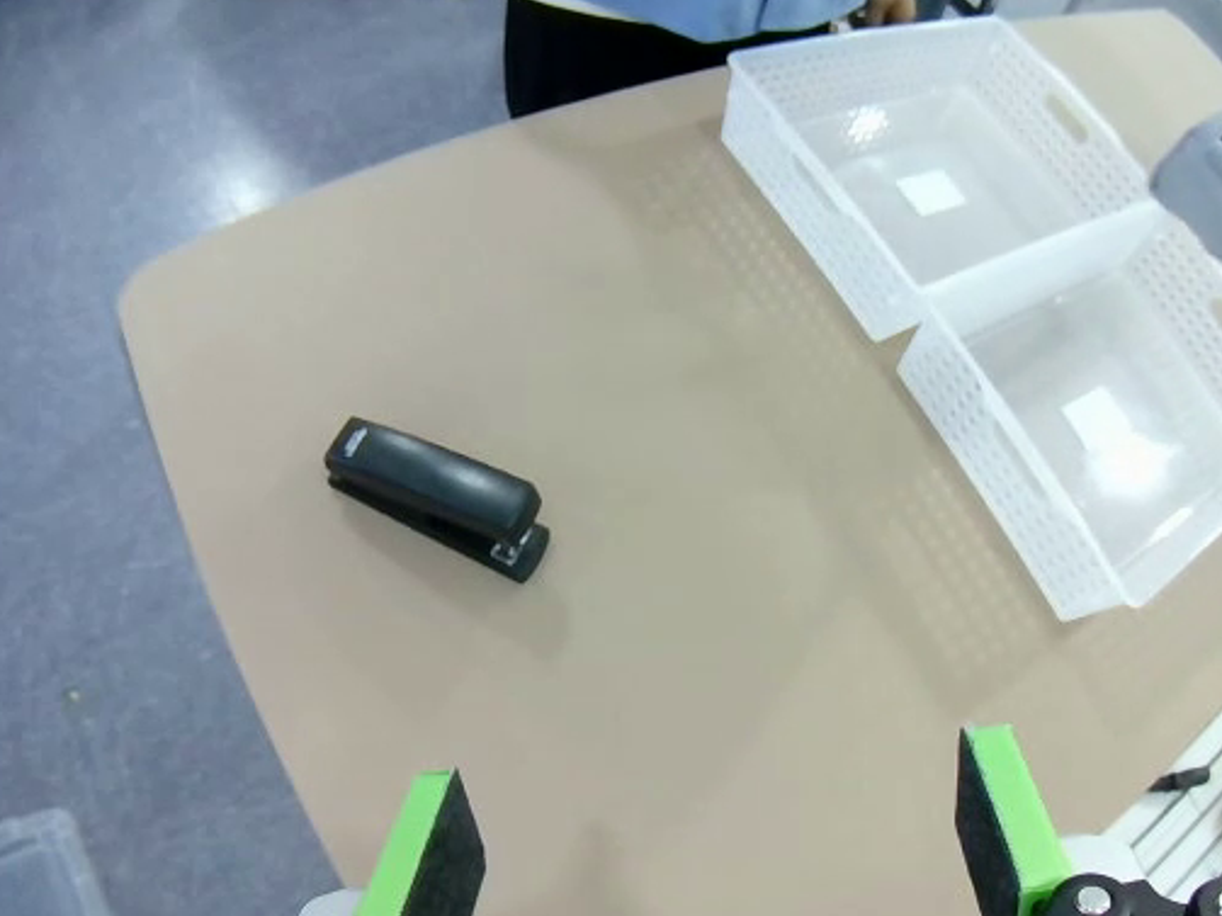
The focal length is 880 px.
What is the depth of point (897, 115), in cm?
63.8
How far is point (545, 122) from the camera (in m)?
0.572
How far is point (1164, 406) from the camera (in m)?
0.583
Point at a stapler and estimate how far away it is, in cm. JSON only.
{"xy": [438, 496], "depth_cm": 40.6}
